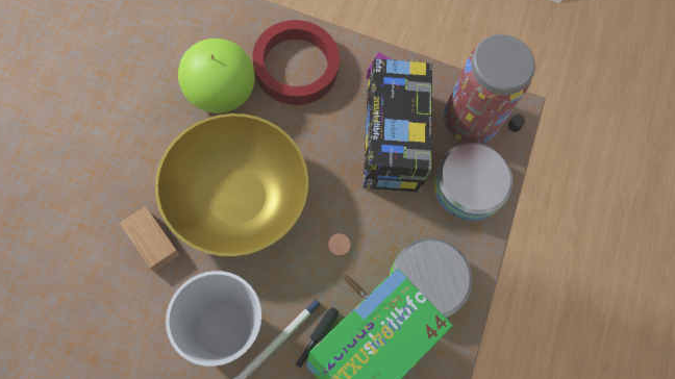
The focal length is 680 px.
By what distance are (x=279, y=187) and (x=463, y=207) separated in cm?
20.2

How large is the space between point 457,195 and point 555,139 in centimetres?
120.1

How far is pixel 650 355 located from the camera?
166.4 cm

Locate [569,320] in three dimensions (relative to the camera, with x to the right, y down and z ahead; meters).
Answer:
(0.578, 0.326, 1.681)

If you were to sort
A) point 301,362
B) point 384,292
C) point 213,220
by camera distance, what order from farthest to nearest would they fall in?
point 213,220 > point 301,362 > point 384,292

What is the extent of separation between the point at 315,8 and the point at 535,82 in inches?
25.98

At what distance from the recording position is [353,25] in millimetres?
1910

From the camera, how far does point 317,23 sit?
32.91 inches

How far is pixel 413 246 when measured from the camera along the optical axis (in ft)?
2.354

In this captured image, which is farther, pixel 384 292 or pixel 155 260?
pixel 155 260

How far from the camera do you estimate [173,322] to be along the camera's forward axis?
2.078 ft

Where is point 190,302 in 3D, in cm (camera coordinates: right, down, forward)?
(-14.0, 10.8, 66.5)

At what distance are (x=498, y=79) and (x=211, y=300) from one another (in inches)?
14.28

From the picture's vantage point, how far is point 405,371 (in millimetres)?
550

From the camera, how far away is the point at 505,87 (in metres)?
0.662

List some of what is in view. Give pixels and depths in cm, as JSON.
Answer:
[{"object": "bowl", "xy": [231, 184], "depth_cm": 76.0}, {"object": "block", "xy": [149, 238], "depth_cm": 71.8}, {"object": "box", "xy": [377, 344], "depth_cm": 55.6}]

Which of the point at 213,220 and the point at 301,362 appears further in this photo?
the point at 213,220

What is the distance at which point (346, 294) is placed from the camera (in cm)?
73.3
